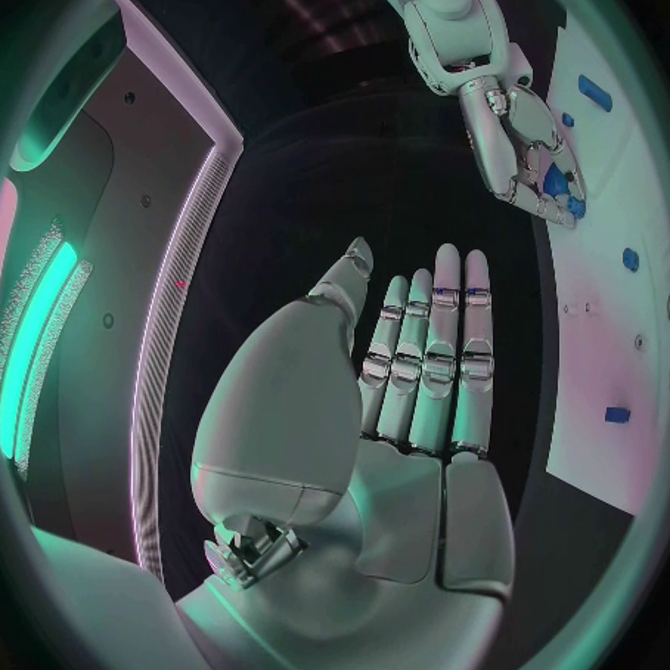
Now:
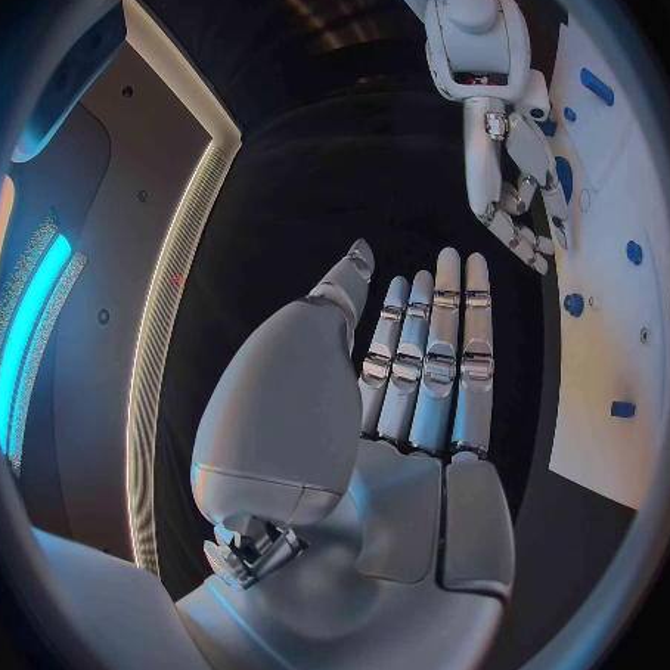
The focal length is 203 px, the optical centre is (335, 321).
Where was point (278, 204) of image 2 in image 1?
[280, 209]
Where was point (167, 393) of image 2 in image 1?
[171, 396]
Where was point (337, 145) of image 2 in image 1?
[338, 150]
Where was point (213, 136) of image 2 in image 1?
[215, 141]
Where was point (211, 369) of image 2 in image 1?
[215, 372]
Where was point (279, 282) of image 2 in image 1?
[282, 287]
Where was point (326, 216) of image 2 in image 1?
[329, 221]
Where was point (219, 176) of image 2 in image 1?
[221, 180]
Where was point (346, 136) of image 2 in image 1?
[347, 141]
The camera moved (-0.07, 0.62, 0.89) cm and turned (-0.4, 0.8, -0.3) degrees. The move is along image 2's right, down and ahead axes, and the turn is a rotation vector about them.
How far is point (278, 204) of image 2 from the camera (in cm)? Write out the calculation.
Same point in image 1: (280, 209)
Lens distortion: too large to triangulate
Depth ≈ 78.3 cm
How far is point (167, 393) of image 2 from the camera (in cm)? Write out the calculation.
Same point in image 1: (171, 396)
Lens distortion: too large to triangulate
Depth ≈ 94.1 cm
